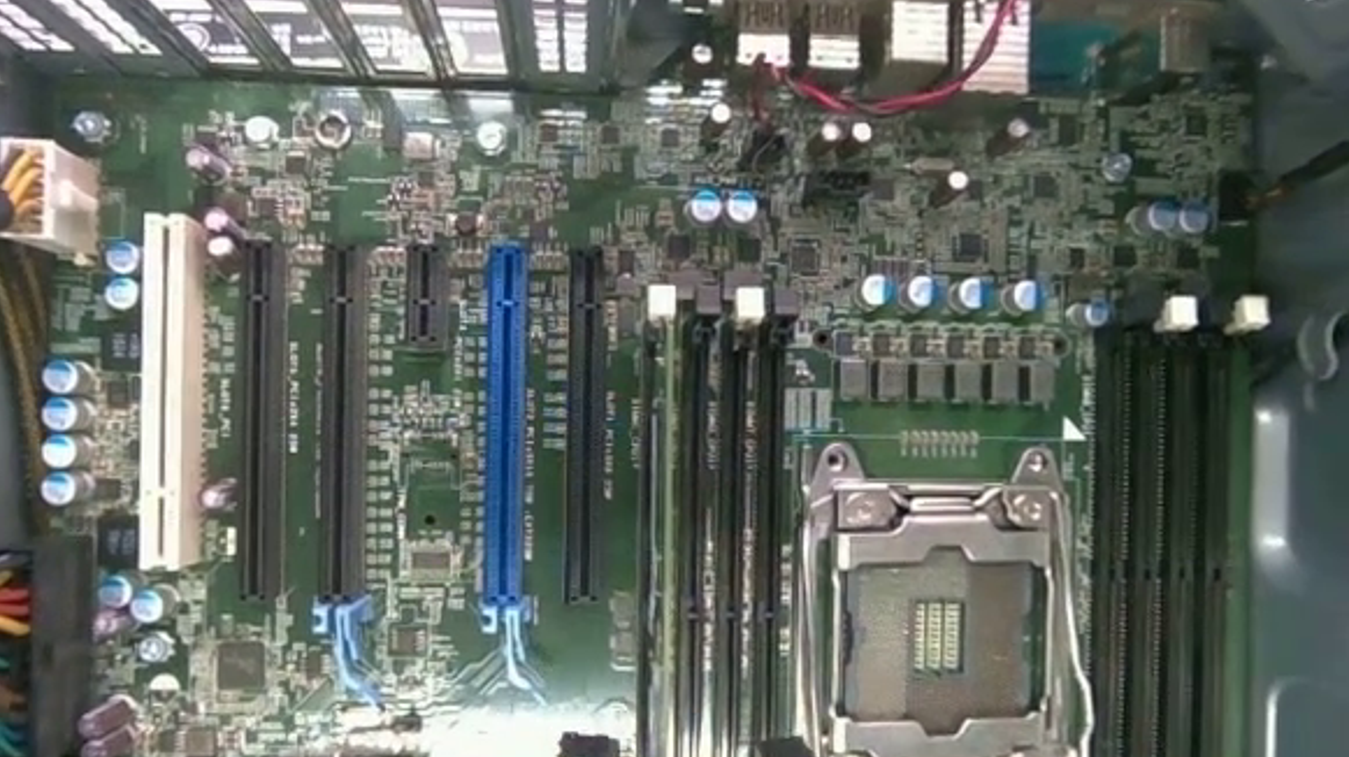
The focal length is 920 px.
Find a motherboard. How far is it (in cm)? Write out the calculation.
Location: (695, 426)
Opposite edges: (54, 525), (1238, 523)
Apparent size = √((1238 − 54)² + (525 − 523)²) = 1184 px
Actual size ≈ 31.7 cm
Distance from the camera = focal length × actual size / apparent size = 920 × 31.7 / 1184 = 24.6 cm
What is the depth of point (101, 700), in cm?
23.1
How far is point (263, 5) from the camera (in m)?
0.196
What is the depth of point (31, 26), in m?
0.205
